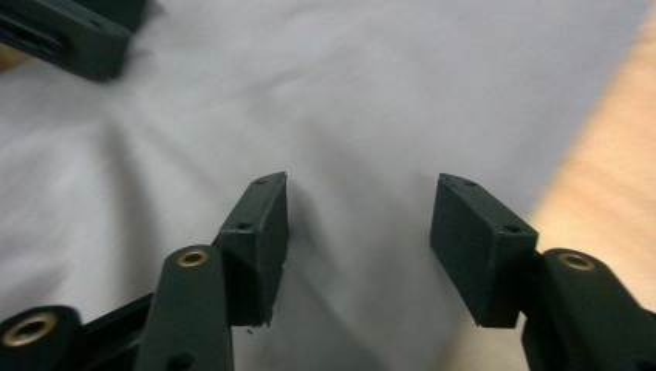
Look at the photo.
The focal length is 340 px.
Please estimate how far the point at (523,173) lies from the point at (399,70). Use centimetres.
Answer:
Around 7.3 centimetres.
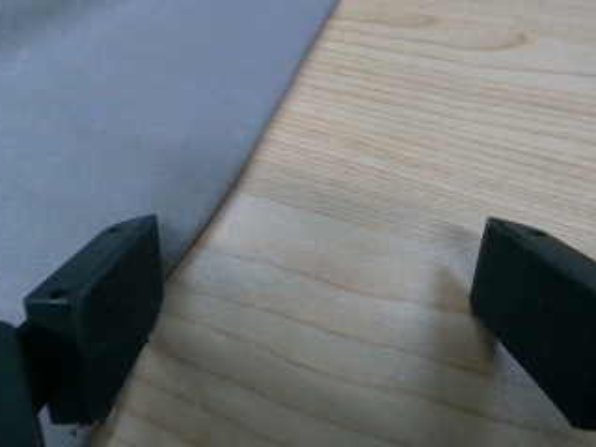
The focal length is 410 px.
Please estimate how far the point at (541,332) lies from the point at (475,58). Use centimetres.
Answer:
Around 10.9 centimetres.
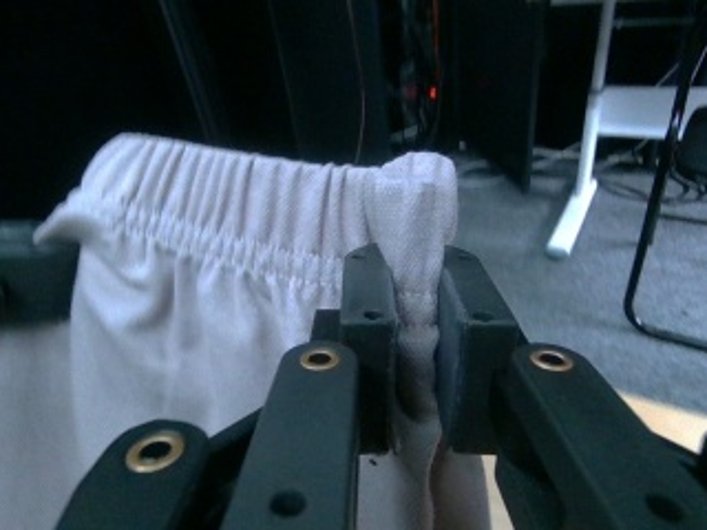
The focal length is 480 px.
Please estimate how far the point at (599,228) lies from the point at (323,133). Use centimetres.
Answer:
Around 93.4 centimetres.
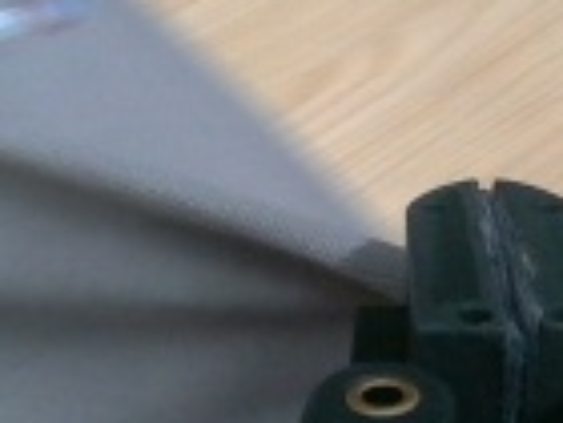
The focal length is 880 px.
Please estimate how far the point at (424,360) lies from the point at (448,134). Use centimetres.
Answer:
Around 22.3 centimetres.
